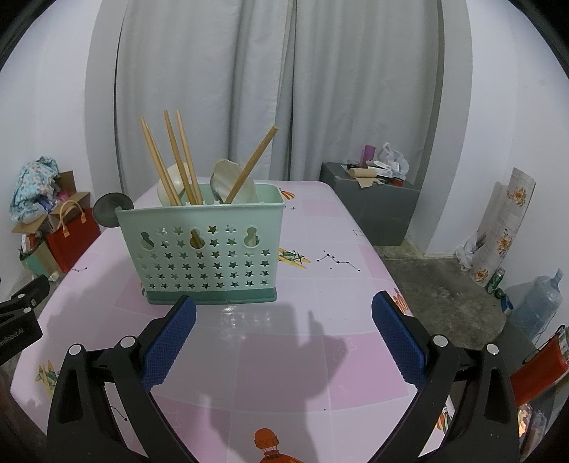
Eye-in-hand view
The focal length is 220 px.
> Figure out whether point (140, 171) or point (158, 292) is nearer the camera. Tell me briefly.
Point (158, 292), by the look of it.
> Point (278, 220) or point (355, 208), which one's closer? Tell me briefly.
Should be point (278, 220).
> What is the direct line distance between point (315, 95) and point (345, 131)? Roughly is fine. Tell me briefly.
Roughly 13 in in a straight line.
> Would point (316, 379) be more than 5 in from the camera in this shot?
yes
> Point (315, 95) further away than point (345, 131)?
no
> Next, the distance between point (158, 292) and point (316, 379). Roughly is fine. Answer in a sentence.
I get 9 in.
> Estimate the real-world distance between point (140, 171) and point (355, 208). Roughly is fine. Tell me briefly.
Looks like 52 in.
